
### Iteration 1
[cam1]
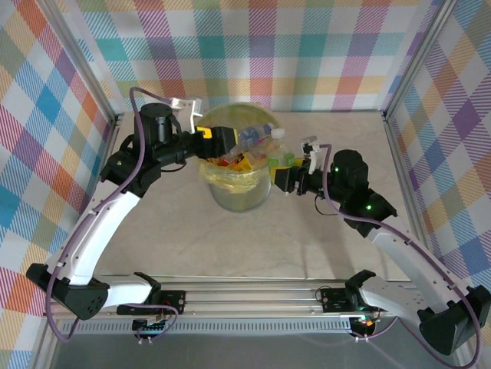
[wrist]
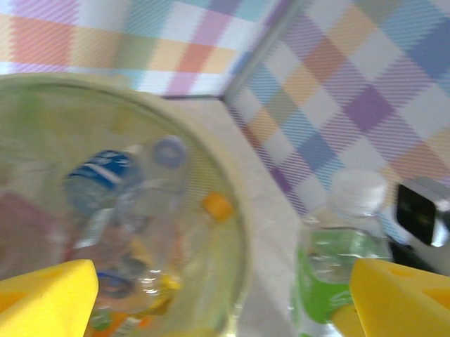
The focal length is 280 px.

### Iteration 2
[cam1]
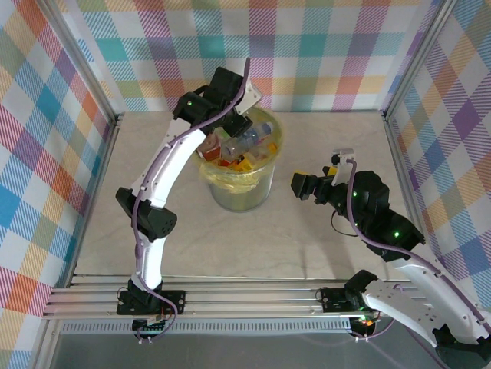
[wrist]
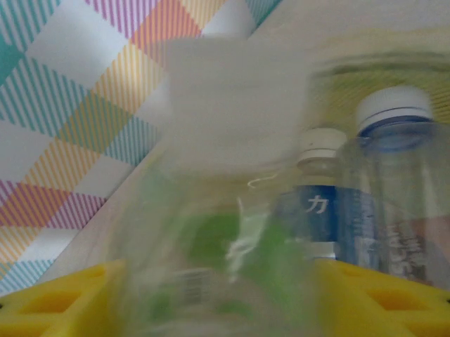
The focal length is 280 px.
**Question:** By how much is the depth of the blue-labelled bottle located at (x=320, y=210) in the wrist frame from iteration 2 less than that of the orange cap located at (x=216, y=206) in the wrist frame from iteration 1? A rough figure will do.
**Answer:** 115 millimetres


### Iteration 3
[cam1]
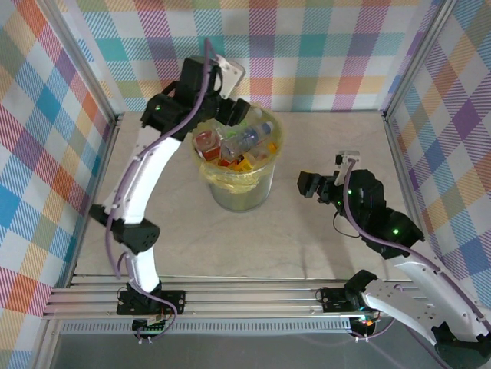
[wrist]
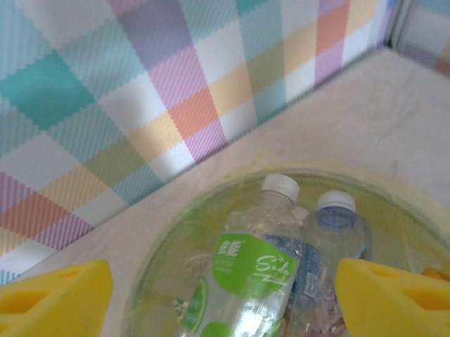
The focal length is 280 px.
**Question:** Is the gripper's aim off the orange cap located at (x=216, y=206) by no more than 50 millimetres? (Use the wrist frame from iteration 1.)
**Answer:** no

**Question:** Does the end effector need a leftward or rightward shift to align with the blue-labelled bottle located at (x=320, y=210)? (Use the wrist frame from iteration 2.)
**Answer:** right

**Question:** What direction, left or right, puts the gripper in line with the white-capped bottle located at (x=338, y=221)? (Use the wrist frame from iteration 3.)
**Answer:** right

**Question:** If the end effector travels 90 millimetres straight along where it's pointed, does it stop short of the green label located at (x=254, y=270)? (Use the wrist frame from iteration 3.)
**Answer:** no

